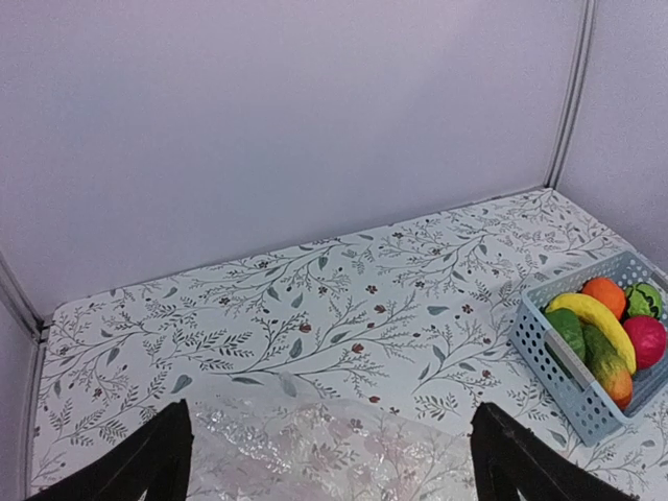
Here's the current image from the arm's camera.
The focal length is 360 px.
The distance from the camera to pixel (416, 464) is 307 mm.
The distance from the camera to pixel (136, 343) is 425 mm.
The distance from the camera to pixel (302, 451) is 323 mm.
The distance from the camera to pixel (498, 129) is 649 mm.
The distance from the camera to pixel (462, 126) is 610 mm.
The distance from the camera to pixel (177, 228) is 502 mm.
